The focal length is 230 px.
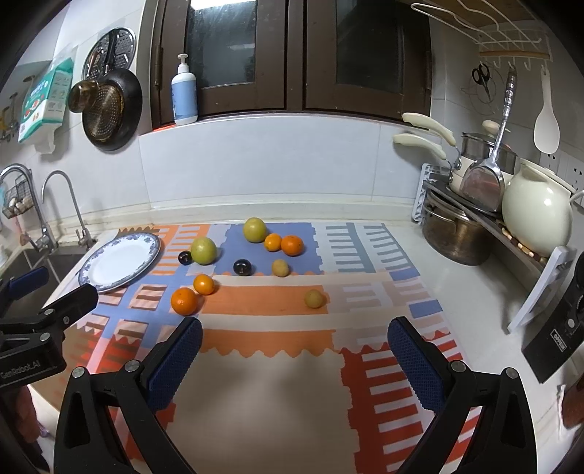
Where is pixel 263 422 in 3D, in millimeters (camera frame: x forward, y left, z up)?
(174, 32, -170)

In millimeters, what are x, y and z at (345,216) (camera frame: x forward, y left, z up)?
(547, -123, 87)

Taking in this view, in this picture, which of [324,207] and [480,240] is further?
[324,207]

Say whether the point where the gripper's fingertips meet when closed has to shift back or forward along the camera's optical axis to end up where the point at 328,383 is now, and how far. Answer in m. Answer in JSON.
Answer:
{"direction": "forward", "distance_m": 0.085}

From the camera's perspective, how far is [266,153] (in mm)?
469

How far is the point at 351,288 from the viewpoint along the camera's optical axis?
34.4cm

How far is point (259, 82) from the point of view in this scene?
0.426m

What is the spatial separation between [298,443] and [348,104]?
640mm

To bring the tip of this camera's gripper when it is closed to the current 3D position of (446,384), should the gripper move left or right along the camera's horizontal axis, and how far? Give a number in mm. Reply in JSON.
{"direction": "right", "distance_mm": 50}

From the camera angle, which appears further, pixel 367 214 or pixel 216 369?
pixel 367 214

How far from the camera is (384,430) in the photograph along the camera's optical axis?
160 mm

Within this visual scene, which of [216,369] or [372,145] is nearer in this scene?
[216,369]

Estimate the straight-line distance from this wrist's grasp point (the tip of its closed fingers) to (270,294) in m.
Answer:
0.209

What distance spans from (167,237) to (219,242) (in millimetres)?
143

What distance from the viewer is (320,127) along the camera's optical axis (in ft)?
1.446

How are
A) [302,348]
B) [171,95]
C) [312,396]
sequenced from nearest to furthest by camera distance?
[312,396] < [302,348] < [171,95]

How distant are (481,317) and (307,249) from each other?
35.4cm

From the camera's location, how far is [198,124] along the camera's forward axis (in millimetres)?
415

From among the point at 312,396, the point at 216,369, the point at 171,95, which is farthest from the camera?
the point at 171,95

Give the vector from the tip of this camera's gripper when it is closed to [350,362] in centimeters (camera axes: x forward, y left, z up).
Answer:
(10.7, -6.4, -9.4)

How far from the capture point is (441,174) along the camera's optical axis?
459 mm

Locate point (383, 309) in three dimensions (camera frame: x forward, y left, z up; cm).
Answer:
(30.4, -12.8, -8.5)

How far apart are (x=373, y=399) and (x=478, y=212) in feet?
1.243

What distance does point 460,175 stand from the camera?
359mm

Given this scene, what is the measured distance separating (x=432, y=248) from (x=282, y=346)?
1.324ft

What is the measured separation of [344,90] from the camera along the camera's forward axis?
0.441 meters

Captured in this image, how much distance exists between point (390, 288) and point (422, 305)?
0.062 metres
